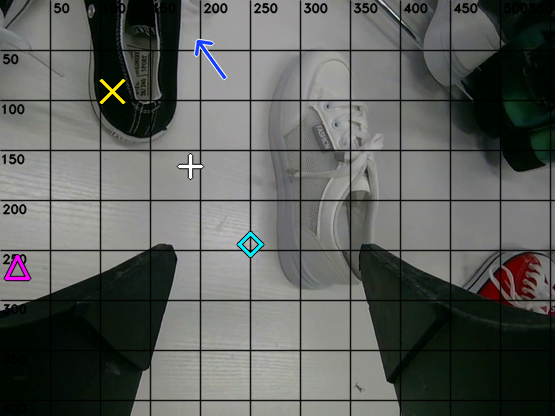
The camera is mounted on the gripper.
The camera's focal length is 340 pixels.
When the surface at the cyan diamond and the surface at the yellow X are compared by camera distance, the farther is the surface at the cyan diamond.
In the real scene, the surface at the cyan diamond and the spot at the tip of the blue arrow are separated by 0.196 m, point to point.
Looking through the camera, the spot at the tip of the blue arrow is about 0.314 m away.
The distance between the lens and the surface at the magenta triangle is 0.234 m.
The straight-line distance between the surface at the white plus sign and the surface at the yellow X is 0.091 m.
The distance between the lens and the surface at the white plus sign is 0.300 m.
